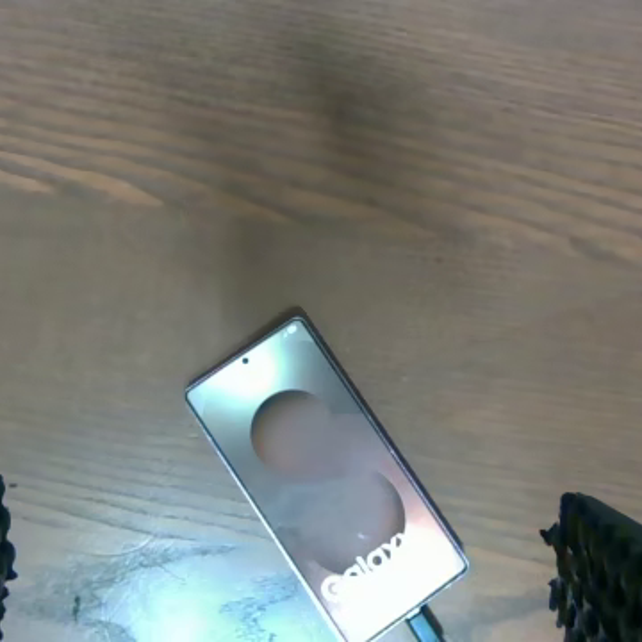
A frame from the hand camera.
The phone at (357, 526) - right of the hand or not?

Yep

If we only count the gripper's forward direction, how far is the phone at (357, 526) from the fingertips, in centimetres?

15.5 centimetres

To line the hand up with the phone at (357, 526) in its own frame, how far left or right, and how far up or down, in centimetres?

Right: 3.2 centimetres and down: 15.9 centimetres

